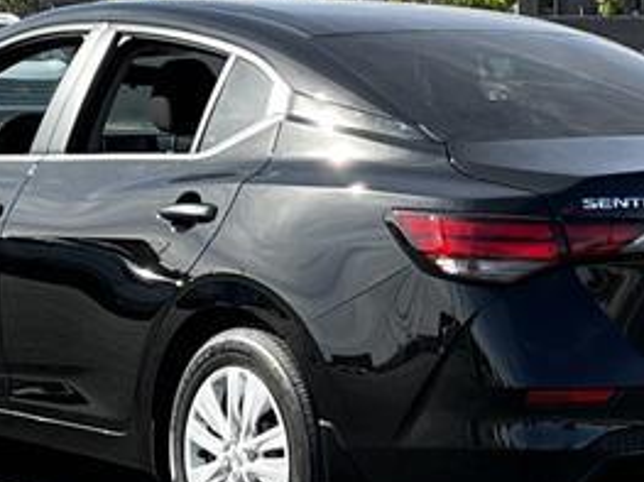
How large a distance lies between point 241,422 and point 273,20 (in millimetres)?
1297

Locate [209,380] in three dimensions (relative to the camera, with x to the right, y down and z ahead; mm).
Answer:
(-311, 385, 6272)

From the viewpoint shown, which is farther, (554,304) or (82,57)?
(82,57)

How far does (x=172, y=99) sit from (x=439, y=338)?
1.50 metres

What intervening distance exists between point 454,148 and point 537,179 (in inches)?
12.8

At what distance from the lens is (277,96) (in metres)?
6.40

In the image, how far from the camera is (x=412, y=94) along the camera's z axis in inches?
248

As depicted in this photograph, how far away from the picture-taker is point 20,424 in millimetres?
7011

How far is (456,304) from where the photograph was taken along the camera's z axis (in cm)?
564

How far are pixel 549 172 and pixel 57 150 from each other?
6.14 ft

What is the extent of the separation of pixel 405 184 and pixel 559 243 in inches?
18.4

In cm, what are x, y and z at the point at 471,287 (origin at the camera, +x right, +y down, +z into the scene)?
(37, 12, 563)

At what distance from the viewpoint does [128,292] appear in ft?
21.3

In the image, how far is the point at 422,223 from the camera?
573cm

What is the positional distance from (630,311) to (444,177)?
59 centimetres

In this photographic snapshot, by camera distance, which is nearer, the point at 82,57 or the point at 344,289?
the point at 344,289

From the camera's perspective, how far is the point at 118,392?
6.58 m

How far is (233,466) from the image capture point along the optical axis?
244 inches

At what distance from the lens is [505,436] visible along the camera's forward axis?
18.4 feet

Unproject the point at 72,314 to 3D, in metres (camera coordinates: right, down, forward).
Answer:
(-0.74, 0.22, 6.73)
